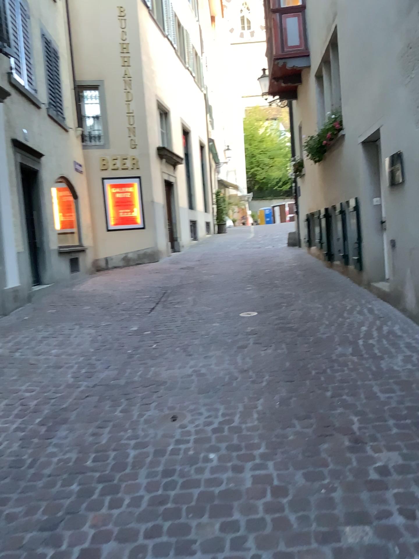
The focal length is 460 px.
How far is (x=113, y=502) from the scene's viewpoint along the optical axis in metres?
2.13

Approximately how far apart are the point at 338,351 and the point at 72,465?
7.57 feet

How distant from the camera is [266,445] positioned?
2477 mm

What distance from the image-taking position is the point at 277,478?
2170mm

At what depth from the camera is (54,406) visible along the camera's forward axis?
3277 millimetres

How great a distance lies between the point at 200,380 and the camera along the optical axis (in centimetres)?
356

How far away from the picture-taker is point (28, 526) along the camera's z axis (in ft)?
6.69

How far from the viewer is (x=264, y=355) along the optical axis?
3967 mm

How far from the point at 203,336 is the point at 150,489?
2.59m

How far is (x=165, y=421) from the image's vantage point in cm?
290

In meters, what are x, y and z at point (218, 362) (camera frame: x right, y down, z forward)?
(0.08, 0.76, 3.93)

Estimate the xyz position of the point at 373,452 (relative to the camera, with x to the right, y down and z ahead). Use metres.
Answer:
(0.83, 0.90, 2.32)

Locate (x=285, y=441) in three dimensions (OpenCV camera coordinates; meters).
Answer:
(0.42, 0.91, 2.50)

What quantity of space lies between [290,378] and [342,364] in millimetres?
456

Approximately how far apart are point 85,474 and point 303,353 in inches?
83.4

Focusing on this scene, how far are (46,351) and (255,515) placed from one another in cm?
312

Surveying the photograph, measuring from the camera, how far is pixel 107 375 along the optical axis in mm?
3814
